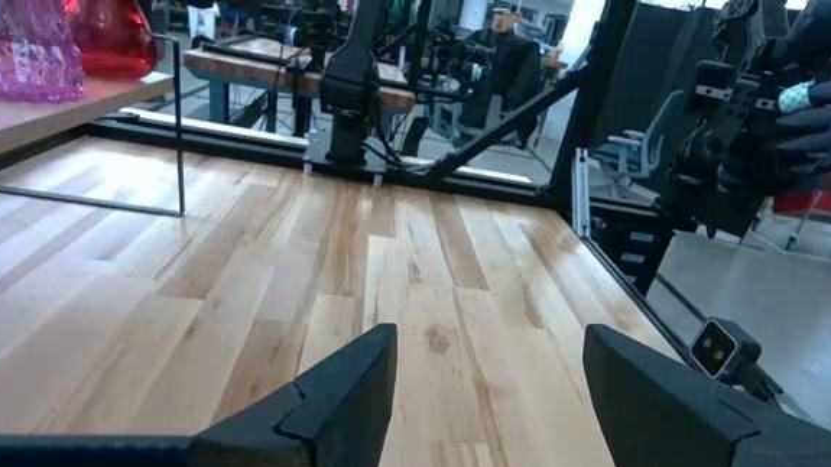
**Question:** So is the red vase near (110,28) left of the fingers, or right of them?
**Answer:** The red vase near (110,28)? left.

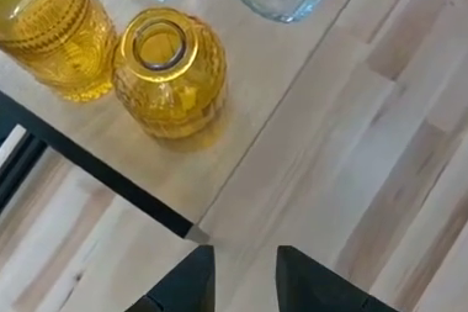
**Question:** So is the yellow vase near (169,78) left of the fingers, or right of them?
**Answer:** The yellow vase near (169,78)? left.

